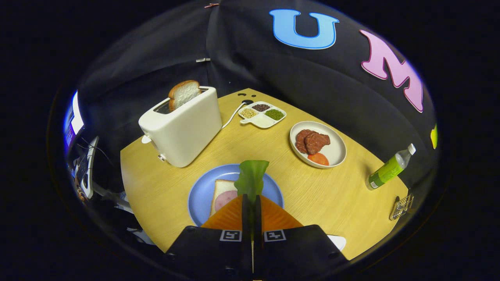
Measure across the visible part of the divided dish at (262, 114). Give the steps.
True span ≈ 16.9 cm
Edge pixels: (240, 109), (282, 119)
Span in the image = √((282 - 240)² + (119 - 109)²) = 43 px
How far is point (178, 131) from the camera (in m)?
0.239
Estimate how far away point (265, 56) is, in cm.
49.5
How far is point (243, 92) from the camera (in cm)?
67.4
